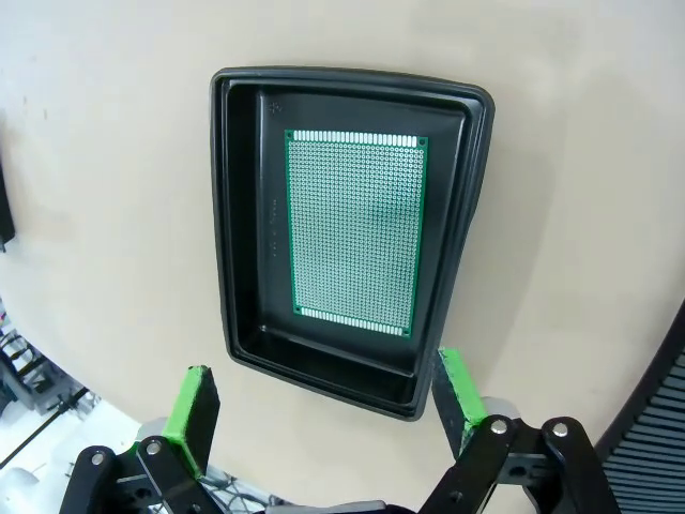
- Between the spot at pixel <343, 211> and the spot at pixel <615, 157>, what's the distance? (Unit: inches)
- 5.8in
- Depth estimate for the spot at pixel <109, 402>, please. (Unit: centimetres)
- 46.4cm
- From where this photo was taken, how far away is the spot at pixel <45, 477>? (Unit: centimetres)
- 51.8cm
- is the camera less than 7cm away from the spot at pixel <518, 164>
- no
